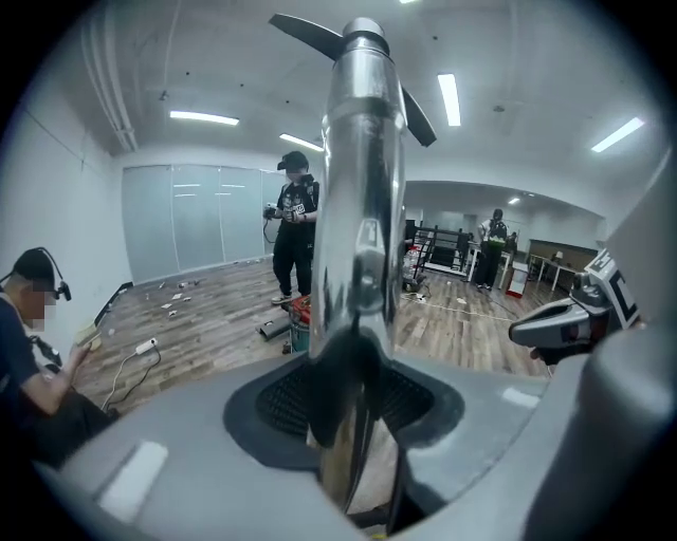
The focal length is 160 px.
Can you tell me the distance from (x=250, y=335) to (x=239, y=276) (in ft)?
6.466

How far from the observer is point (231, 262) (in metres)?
3.615

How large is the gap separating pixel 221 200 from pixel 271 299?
3008 millimetres

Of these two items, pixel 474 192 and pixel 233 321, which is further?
pixel 474 192

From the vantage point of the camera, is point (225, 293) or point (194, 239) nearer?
point (225, 293)

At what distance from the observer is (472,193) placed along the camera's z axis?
10.877 ft

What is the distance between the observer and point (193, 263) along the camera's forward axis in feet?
9.414

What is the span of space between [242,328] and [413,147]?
5169 millimetres

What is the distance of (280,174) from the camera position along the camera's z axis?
4.067 meters

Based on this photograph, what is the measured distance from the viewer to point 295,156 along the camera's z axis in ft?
3.949

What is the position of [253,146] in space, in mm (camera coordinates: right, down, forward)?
(-2270, -3289, 3172)

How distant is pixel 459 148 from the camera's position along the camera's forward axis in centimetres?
267.7

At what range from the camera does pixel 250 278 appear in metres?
2.735

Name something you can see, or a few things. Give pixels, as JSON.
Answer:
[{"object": "wand", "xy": [364, 210]}]

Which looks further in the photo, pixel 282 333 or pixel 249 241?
pixel 249 241

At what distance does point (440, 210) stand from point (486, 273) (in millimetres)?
2379

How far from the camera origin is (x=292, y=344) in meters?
1.095

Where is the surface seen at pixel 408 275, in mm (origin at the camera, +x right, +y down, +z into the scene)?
(1107, 39, 2482)
